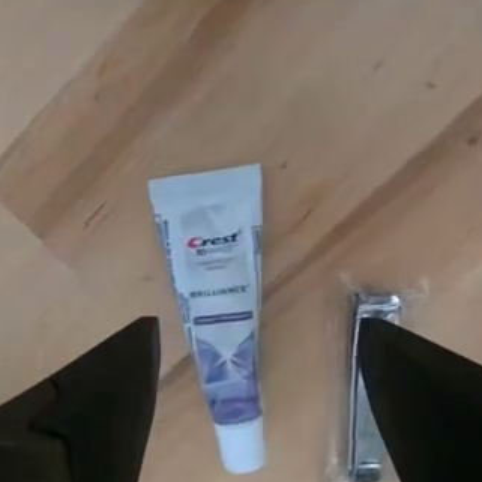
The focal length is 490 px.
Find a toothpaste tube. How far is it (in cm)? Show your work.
Location: (222, 332)
Opposite edges: (205, 172), (216, 439)
Size in pixels = √((216 - 205)² + (439 - 172)²) = 267 px
Real size ≈ 8.5 cm
Distance from the camera = focal length · real size / size in pixels = 490 · 8.5 / 267 = 15.6 cm
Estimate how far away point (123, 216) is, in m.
0.160
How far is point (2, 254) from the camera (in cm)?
16.3
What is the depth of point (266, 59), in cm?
14.7
